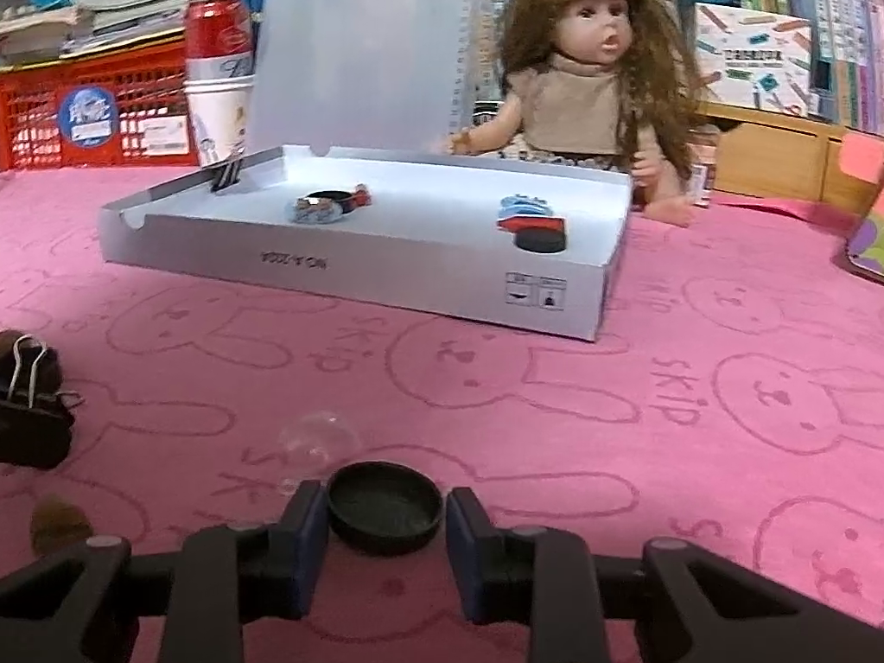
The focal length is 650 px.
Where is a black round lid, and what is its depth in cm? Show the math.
Position in the image: (385, 508)
Edges: (379, 554), (388, 462)
Apparent size = sqrt((388 - 379)^2 + (554 - 462)^2) = 92 px
Real size ≈ 2.5 cm
Distance = focal length * real size / apparent size = 650 * 2.5 / 92 = 17.7 cm
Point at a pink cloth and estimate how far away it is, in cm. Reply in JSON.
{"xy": [779, 411], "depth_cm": 22.4}
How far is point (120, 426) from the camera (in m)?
0.220
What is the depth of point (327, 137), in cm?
58.1
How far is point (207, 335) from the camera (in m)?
0.285
